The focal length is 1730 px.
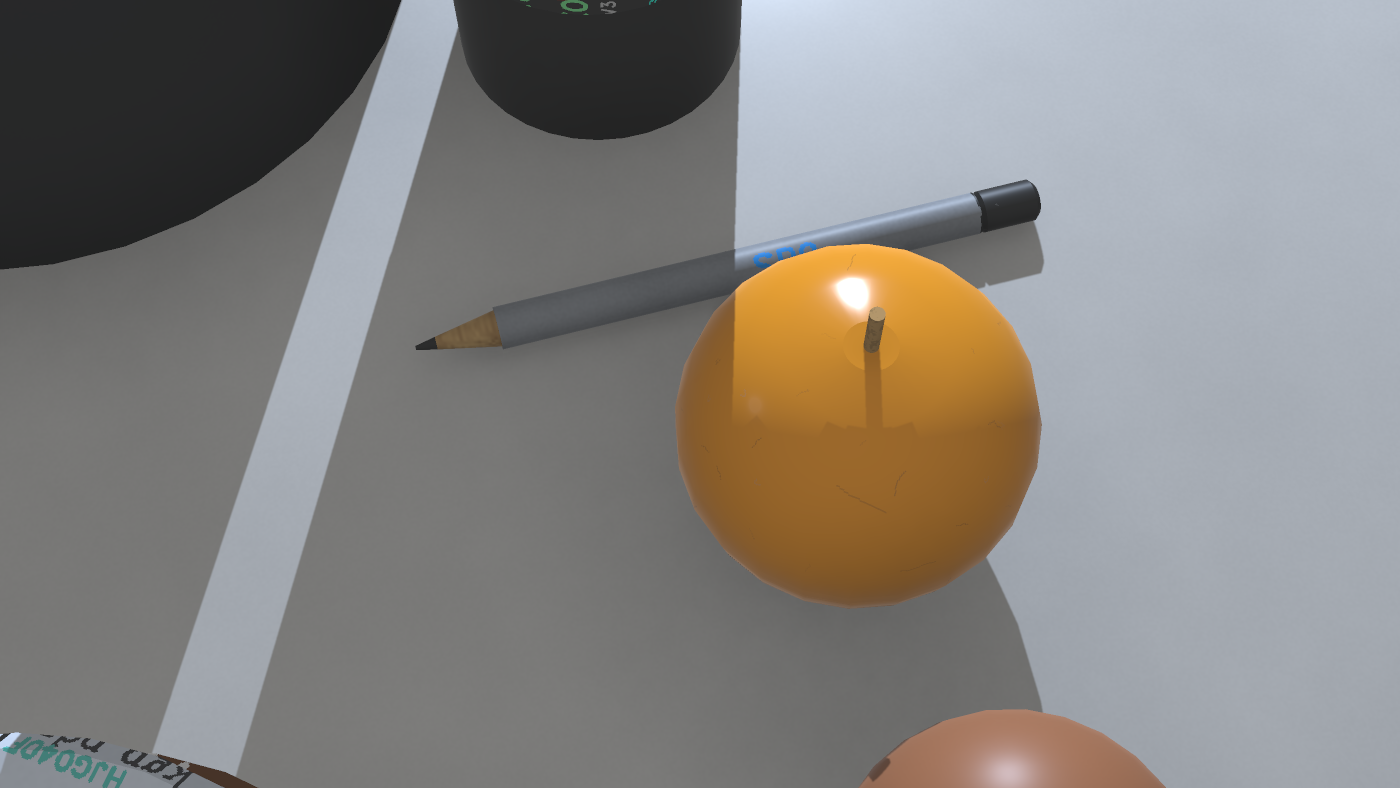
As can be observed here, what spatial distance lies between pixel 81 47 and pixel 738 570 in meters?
0.15

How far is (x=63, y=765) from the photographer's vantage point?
0.516ft

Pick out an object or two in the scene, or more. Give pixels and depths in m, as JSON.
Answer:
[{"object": "pen", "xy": [735, 269], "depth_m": 0.334}]

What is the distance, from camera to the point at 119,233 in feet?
1.12

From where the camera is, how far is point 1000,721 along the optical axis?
10.06 inches

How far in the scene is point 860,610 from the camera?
31.1cm

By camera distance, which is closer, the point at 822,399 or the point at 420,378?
the point at 822,399

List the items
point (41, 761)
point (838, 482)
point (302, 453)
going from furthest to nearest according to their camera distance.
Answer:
1. point (302, 453)
2. point (838, 482)
3. point (41, 761)

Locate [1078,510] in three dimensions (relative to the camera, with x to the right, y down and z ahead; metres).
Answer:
(0.070, 0.022, 0.320)

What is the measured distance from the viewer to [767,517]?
27.4 cm

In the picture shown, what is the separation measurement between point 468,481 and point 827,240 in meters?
0.08

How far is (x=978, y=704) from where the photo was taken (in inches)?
11.94

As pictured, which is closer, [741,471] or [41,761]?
[41,761]

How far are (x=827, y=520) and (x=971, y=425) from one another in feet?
0.09

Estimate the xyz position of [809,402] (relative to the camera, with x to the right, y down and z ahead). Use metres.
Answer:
(0.017, 0.001, 0.268)

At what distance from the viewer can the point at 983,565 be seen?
12.40 inches

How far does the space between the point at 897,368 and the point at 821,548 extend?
0.03 meters

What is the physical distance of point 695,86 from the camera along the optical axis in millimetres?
354
